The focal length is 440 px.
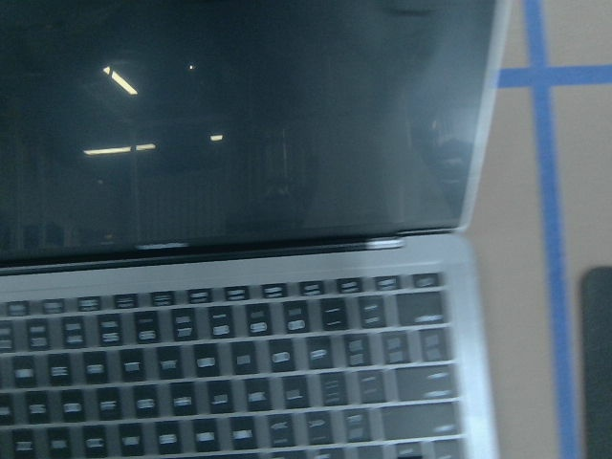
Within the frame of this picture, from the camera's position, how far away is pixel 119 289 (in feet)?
0.75

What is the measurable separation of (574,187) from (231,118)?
179 mm

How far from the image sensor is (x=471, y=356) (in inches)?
8.65

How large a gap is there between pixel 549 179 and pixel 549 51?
2.59 inches

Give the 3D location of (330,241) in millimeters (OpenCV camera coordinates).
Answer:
(12, 5, 228)

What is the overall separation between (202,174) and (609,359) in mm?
230

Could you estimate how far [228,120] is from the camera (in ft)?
0.76

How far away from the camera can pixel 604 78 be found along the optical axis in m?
0.23

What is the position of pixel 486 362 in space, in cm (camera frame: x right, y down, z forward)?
(9.2, 6.7, 22.6)

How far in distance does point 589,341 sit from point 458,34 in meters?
0.17

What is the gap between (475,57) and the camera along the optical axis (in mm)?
228

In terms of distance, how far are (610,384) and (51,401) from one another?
29.0cm

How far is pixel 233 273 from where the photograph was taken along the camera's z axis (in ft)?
0.75

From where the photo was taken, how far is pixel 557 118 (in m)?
0.23

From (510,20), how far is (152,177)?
0.20 meters

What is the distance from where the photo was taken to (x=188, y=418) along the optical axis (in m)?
0.23

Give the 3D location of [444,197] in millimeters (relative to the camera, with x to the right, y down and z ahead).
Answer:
(71, -17, 228)

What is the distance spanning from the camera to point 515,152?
22.7cm
